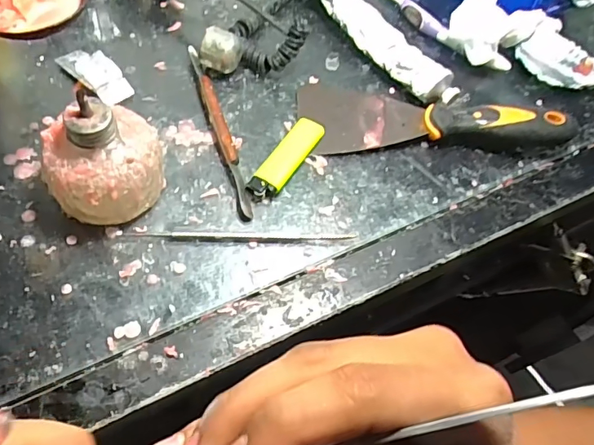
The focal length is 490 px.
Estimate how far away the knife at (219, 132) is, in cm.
37.1
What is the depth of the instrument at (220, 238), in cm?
33.1
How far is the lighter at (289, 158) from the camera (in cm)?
35.7
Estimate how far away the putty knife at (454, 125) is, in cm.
38.3
